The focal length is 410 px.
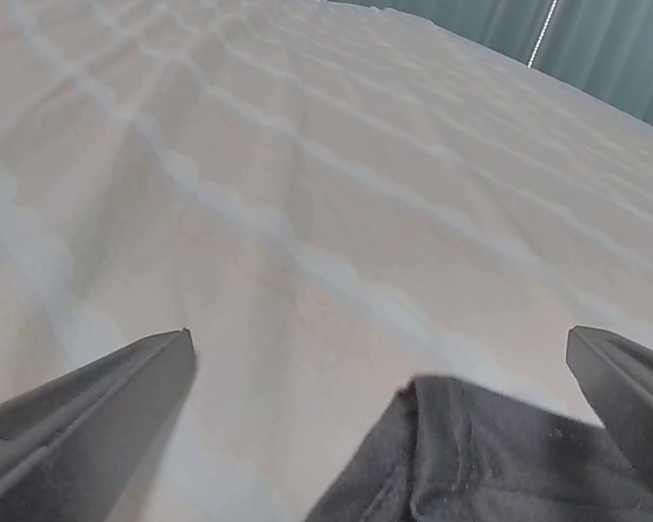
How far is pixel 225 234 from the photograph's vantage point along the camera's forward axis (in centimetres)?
15.0

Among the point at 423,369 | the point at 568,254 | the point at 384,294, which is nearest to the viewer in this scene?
the point at 423,369

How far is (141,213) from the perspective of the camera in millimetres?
145

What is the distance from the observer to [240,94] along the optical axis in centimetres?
24.8

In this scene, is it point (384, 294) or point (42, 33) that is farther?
point (42, 33)

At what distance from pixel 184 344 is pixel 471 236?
0.460 feet

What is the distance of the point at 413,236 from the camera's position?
0.586ft

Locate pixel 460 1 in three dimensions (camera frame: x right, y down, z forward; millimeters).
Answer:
(439, -836, 1108)

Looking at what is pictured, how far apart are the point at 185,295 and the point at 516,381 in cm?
10.9

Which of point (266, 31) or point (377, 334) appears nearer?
point (377, 334)

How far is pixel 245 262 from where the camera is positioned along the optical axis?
14.3 centimetres

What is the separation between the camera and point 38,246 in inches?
4.67

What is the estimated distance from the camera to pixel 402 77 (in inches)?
15.29

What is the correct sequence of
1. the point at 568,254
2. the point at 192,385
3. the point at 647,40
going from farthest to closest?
the point at 647,40 > the point at 568,254 > the point at 192,385

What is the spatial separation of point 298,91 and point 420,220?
151mm

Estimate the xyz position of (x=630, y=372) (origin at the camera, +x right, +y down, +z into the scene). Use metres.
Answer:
(0.060, 0.027, 0.072)

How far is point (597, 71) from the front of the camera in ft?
3.170

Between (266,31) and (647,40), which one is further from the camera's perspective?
(647,40)

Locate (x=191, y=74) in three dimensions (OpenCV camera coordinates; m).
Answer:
(-0.095, -0.121, 0.252)

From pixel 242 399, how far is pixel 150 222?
0.072 metres

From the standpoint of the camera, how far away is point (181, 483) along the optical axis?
88 millimetres

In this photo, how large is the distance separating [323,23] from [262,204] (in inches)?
17.98

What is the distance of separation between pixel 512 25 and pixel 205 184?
128.5 cm
